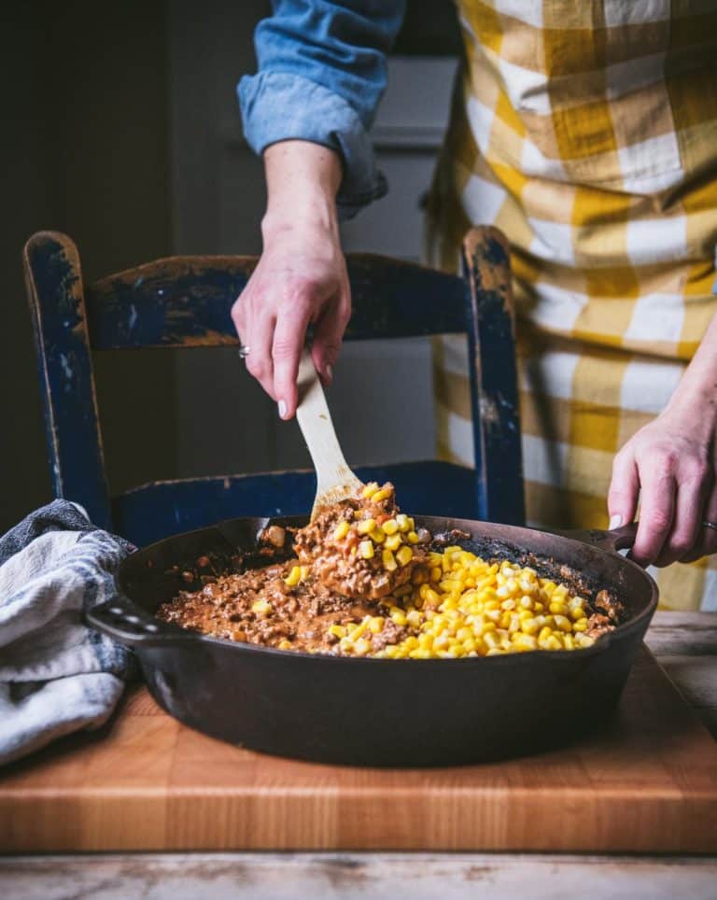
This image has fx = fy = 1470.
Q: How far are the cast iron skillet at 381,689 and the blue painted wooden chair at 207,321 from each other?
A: About 43.9cm.
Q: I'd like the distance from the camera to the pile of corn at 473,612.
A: Depth: 80.4cm.
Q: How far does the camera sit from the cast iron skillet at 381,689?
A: Roughly 70.6cm from the viewpoint.
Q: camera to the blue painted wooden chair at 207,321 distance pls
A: It's 107.4cm away.
